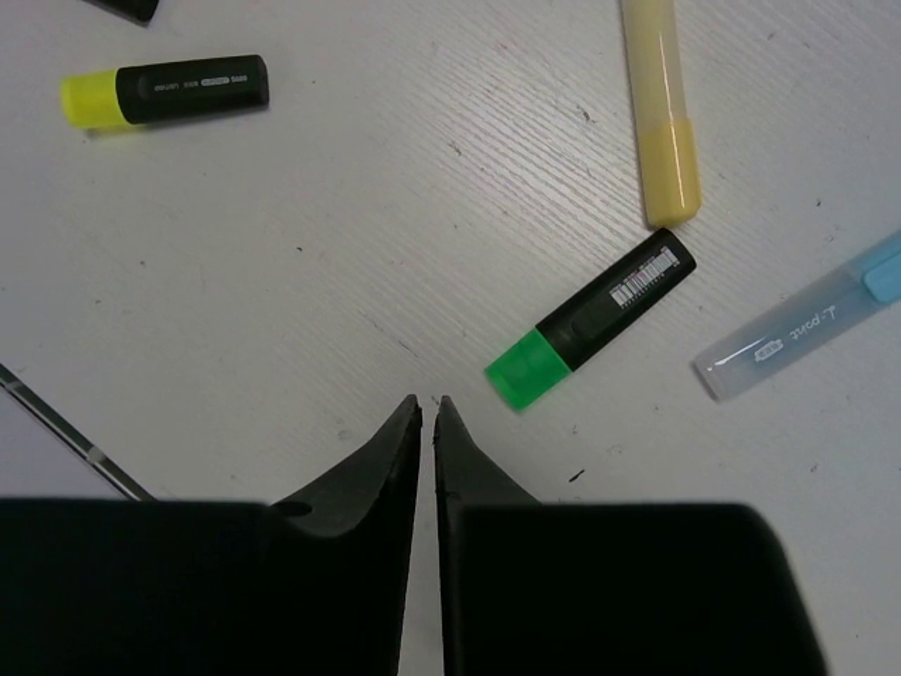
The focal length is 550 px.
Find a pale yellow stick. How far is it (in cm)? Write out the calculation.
Pixel: (662, 113)
Endpoints: (633, 115), (686, 109)
Span in pixels = √((686 − 633)² + (115 − 109)²) = 53 px
Real span ≈ 2.2 cm
Distance from the camera = focal length × real span / span in pixels = 550 × 2.2 / 53 = 22.8 cm
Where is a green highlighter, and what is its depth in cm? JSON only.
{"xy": [591, 321], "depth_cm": 24.7}
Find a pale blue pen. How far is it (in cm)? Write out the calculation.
Pixel: (803, 331)
Endpoints: (794, 295), (823, 343)
Span in pixels = √((823 − 794)² + (343 − 295)²) = 56 px
Real span ≈ 2.4 cm
Distance from the camera = focal length × real span / span in pixels = 550 × 2.4 / 56 = 23.6 cm
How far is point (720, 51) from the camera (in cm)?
24.2
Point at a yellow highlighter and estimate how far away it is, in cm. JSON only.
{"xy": [166, 92], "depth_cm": 26.9}
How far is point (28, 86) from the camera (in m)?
0.297
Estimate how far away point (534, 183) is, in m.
0.259
